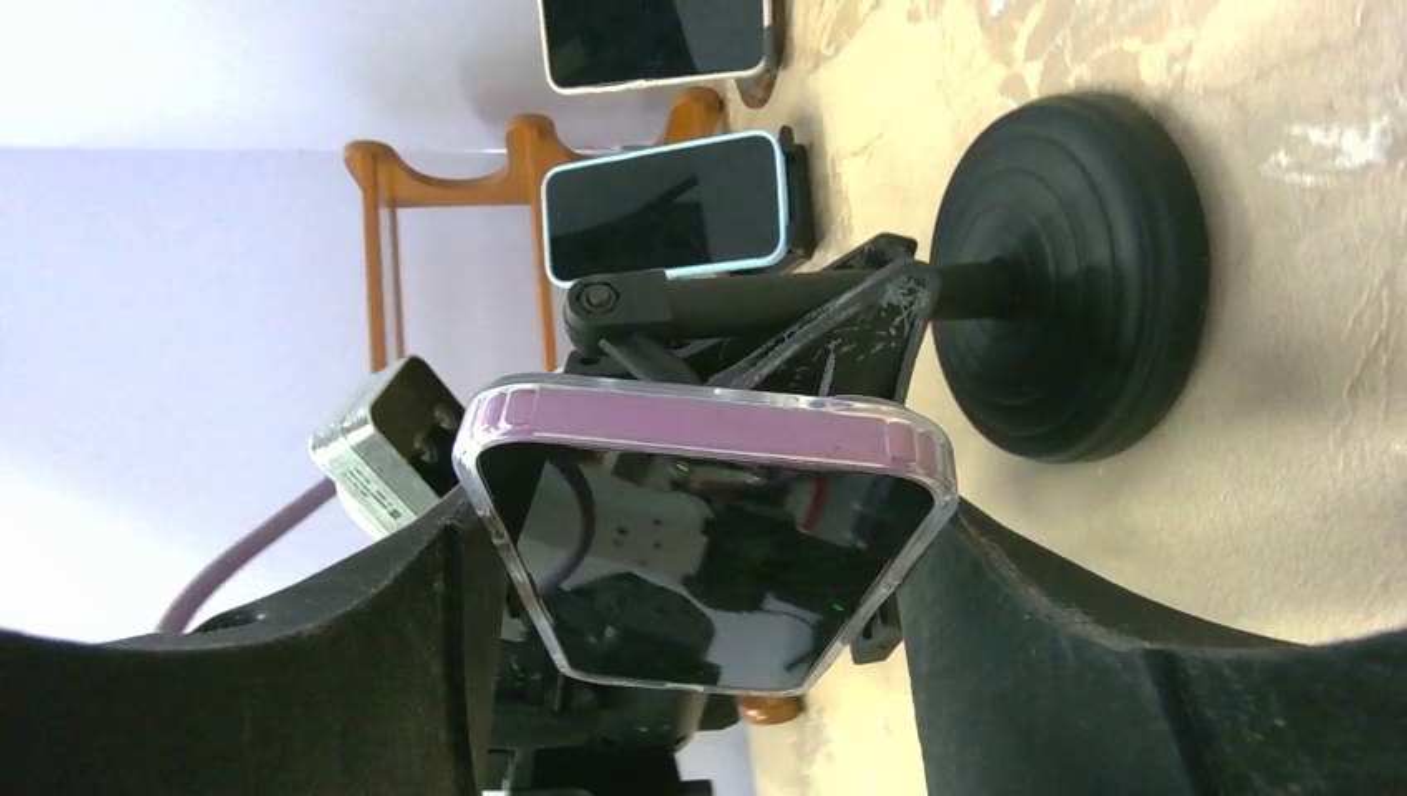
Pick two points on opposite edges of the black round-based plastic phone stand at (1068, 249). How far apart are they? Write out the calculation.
Actual span: about 10.4 cm
Edges: (1062, 96), (1078, 460)
Apparent span = sqrt((1078 - 1062)^2 + (460 - 96)^2) = 364 px
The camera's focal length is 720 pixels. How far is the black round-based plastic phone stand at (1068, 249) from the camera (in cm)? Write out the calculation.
Depth = focal length * actual span / apparent span = 720 * 10.4 / 364 = 20.6 cm
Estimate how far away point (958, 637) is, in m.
0.107
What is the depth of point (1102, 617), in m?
0.074
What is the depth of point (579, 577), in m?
0.131
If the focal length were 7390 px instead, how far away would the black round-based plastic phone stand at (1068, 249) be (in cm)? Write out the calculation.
Depth = focal length * actual span / apparent span = 7390 * 10.4 / 364 = 211.1 cm
